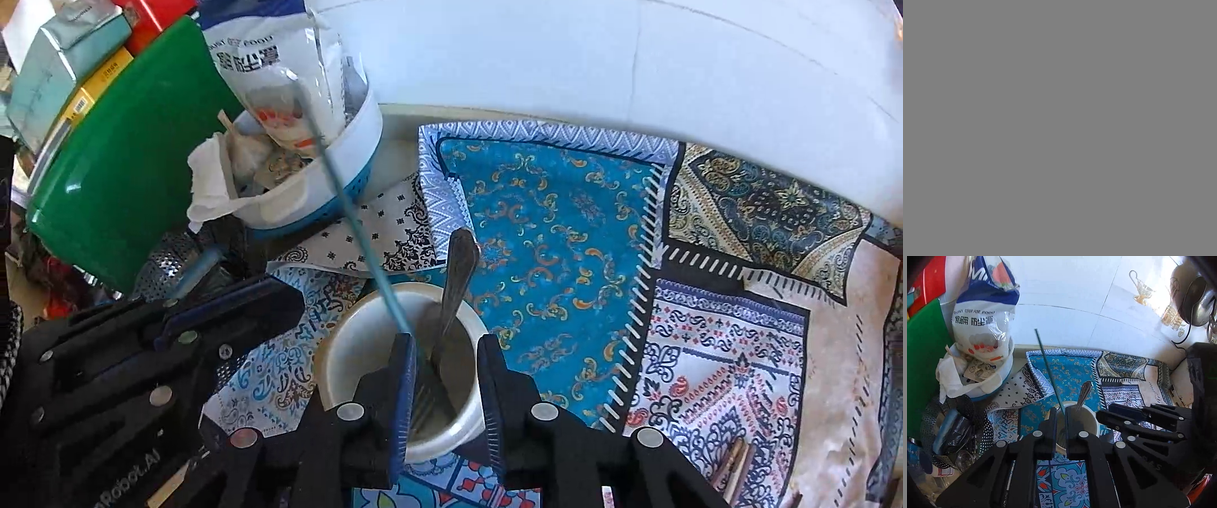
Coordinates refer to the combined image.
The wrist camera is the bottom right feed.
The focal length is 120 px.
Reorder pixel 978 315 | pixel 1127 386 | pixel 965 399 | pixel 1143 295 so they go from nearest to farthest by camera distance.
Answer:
pixel 978 315
pixel 965 399
pixel 1143 295
pixel 1127 386

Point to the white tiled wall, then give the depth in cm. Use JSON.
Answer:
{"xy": [1062, 295], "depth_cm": 22.2}

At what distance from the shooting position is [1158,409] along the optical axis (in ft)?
0.40

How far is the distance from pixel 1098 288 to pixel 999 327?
0.760ft

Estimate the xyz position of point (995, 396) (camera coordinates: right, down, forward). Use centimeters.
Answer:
(-15.0, 3.5, 23.5)

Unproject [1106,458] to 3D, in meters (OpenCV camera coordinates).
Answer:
(0.030, 0.051, 0.063)

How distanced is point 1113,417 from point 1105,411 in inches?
0.54

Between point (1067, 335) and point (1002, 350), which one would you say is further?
point (1067, 335)

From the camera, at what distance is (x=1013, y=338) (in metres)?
0.31

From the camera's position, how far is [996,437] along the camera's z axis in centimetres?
21.7

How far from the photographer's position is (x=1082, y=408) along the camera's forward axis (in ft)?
0.66

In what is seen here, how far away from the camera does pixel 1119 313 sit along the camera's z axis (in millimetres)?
260

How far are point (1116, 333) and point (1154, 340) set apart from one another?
7.14 inches

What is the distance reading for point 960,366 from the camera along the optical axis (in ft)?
0.66

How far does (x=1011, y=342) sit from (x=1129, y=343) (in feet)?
1.19

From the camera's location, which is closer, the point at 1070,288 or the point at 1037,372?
the point at 1070,288

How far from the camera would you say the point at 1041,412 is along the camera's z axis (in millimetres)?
277

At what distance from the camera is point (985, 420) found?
0.19 m
